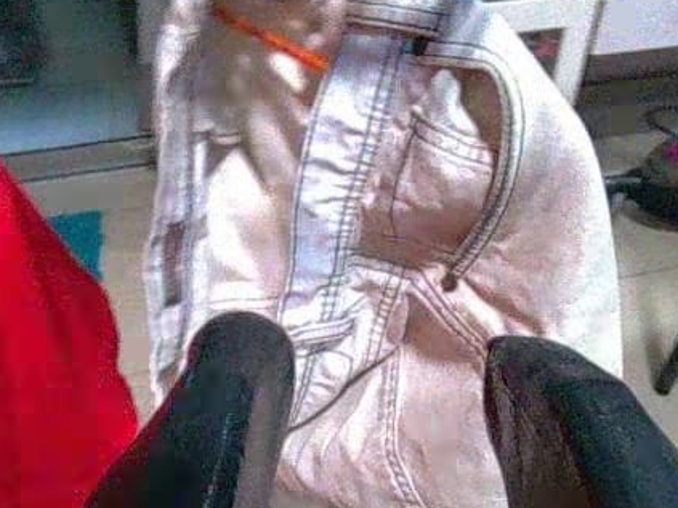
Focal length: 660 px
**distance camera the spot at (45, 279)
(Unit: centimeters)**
38.1 cm.

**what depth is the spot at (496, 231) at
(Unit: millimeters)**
294 mm.

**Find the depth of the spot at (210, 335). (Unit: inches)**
3.6 in.

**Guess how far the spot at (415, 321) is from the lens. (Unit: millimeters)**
340 mm.

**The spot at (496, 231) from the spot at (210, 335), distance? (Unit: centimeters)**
22.3 cm.

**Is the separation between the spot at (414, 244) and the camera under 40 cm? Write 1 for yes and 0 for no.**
1

